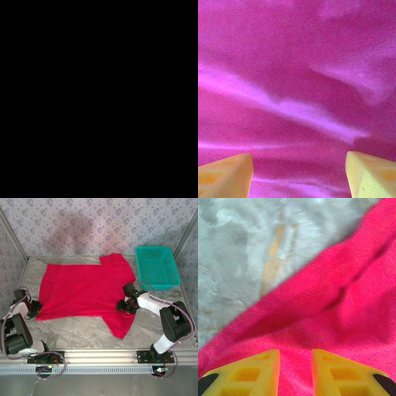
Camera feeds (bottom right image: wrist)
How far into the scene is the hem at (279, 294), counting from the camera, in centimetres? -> about 10.2 cm
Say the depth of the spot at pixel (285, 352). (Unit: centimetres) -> about 10.9 cm
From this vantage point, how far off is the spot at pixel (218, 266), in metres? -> about 0.084 m
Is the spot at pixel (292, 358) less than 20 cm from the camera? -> yes
